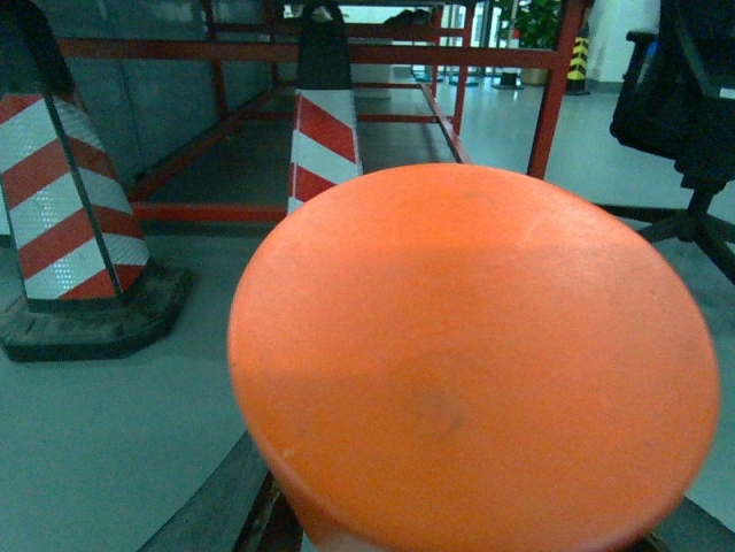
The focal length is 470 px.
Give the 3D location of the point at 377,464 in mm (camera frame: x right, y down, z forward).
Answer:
(0, 25, 64)

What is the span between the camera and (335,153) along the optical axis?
91.4 cm

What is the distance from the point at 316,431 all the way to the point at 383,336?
1.7cm

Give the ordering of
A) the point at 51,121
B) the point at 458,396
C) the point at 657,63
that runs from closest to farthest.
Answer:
the point at 458,396, the point at 51,121, the point at 657,63

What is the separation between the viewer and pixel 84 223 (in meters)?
0.896

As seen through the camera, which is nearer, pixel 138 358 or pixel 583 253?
pixel 583 253

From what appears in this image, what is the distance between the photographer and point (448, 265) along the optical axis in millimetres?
78

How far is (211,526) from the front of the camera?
6.6 centimetres

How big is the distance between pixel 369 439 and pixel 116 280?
104.3 centimetres

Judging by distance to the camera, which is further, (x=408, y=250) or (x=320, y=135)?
(x=320, y=135)

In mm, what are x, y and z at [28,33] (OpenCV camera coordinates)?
(-585, -424, 777)

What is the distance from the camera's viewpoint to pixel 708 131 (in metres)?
0.994

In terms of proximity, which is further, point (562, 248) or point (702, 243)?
point (702, 243)

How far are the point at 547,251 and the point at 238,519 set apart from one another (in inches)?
2.53

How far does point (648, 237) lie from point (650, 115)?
0.325 meters

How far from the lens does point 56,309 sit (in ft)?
3.130

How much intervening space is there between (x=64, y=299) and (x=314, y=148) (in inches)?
23.64

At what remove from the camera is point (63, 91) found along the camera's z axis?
0.840 m

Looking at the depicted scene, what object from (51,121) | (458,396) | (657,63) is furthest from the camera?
(657,63)

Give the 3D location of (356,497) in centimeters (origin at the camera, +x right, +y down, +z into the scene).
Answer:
(-0.3, 2.8, 6.2)

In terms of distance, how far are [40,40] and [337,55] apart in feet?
1.680

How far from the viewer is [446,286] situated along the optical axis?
0.248ft

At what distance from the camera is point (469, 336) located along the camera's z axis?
0.070 m
